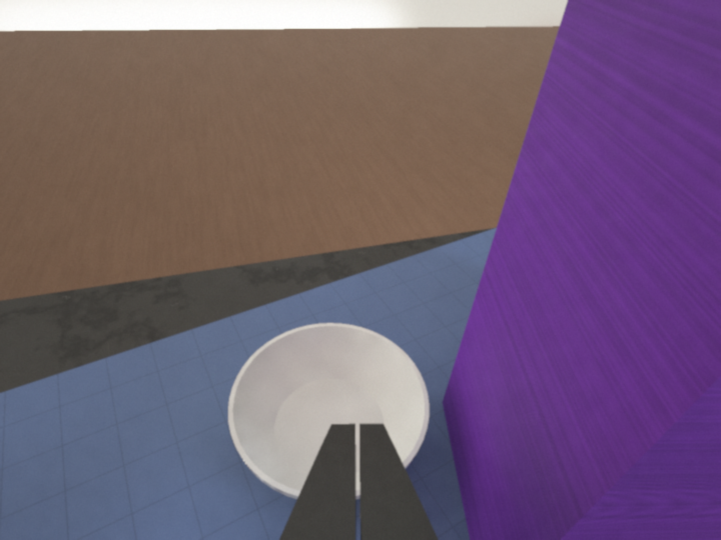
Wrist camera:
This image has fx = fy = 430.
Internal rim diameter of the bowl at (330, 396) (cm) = 7.9
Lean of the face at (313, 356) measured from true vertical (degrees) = 41
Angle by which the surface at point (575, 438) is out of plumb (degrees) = 0
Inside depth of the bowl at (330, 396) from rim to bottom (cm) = 2.2
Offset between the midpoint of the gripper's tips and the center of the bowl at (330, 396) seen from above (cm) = 4.1
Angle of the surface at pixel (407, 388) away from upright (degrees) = 30
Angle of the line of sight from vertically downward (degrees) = 50
